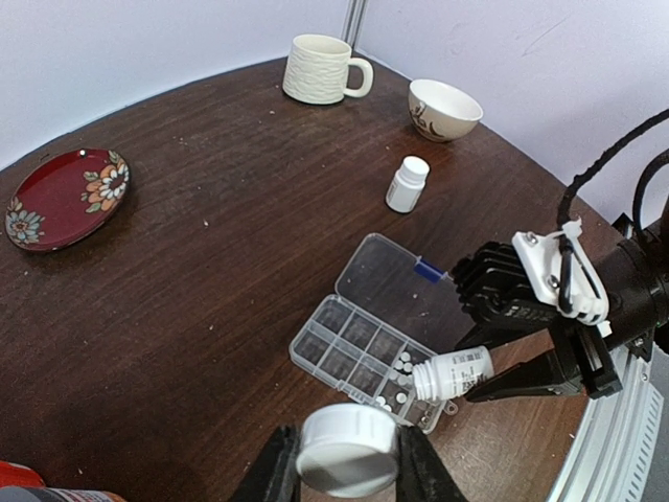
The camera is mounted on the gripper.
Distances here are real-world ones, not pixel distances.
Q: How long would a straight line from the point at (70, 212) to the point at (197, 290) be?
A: 0.180 metres
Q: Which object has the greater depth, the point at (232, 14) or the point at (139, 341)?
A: the point at (232, 14)
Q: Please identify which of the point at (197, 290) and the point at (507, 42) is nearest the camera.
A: the point at (197, 290)
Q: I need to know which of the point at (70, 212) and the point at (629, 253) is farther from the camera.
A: the point at (70, 212)
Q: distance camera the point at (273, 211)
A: 0.355 metres
